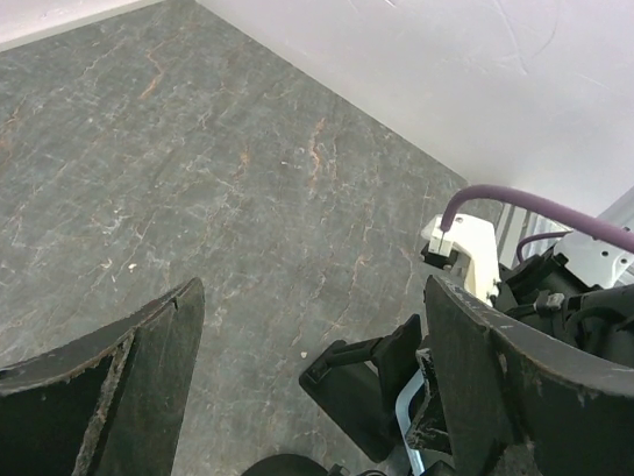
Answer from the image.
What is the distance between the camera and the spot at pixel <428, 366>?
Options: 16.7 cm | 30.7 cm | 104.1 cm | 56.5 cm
30.7 cm
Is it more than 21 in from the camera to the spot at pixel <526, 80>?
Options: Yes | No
Yes
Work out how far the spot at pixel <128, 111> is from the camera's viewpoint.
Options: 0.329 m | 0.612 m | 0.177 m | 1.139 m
0.612 m
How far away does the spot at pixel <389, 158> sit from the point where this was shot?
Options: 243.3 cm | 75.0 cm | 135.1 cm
75.0 cm
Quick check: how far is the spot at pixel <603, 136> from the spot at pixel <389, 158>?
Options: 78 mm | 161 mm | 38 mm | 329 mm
329 mm
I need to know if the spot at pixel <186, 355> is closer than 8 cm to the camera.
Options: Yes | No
No
